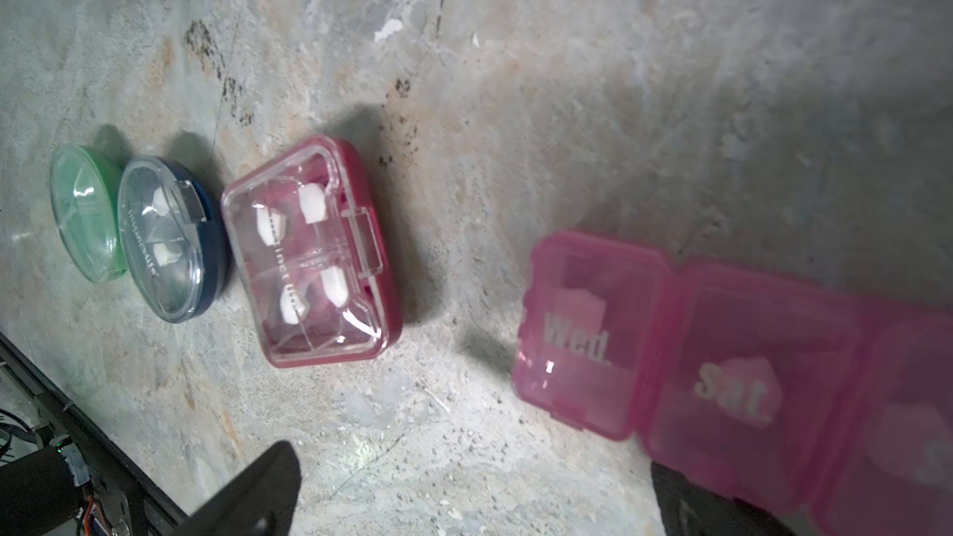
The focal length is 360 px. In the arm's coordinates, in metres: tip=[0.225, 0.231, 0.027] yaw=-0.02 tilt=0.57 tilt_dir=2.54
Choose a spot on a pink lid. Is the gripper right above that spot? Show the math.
Pink lid: at (895, 505)
Spot straight below the gripper: (504, 410)
Gap right in the picture ≈ 0.079 m
Gap up in the picture ≈ 0.016 m, ignoring height (the point only appears below the landing spot because of the viewpoint)
Picture right, in the arm's axes = (cos(yaw), sin(yaw)) = (cos(-0.02), sin(-0.02)) = (1.000, -0.020)
Picture up, in the arm's axes = (-sin(yaw), cos(yaw)) = (0.020, 1.000)
Move = gap right * picture right + gap up * picture up = 0.079 * (1.000, -0.020) + 0.016 * (0.020, 1.000) = (0.079, 0.014) m
Target = tip + move = (0.225, 0.231) + (0.079, 0.014) = (0.304, 0.245) m
Length of the move = sqrt(0.079^2 + 0.014^2) = 0.080 m
Lined up (within 0.02 m)? 0.080 >= 0.02, so no
